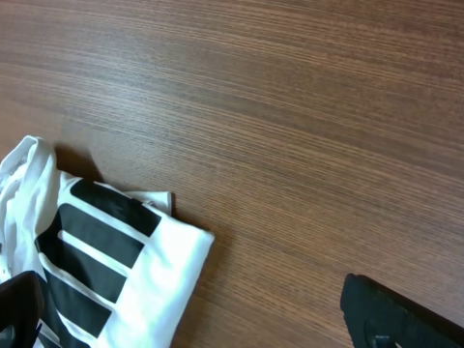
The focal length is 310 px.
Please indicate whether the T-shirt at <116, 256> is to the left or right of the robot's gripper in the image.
left

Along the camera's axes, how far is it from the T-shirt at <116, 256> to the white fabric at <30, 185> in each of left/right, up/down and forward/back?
left by 0.084 m, then up by 0.059 m, then forward by 0.023 m

